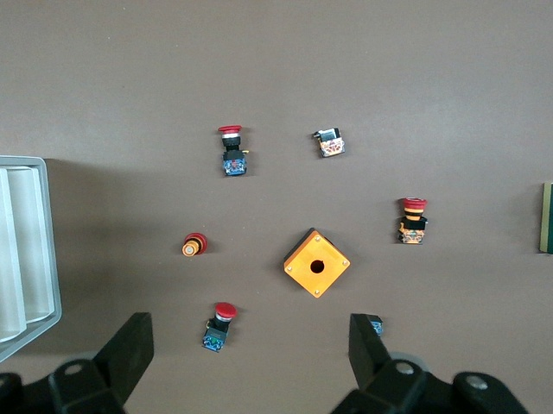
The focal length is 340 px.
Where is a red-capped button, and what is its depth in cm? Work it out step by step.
Pixel: (225, 310)
Edge pixels: (215, 310), (237, 310)
Span in the image = 237 − 215 = 22 px
Actual span ≈ 3.8 cm
Distance from the camera = focal length × actual span ÷ span in the image = 340 × 3.8 ÷ 22 = 58.7 cm
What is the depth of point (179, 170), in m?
0.557
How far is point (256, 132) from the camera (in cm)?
55.0
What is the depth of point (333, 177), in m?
0.562
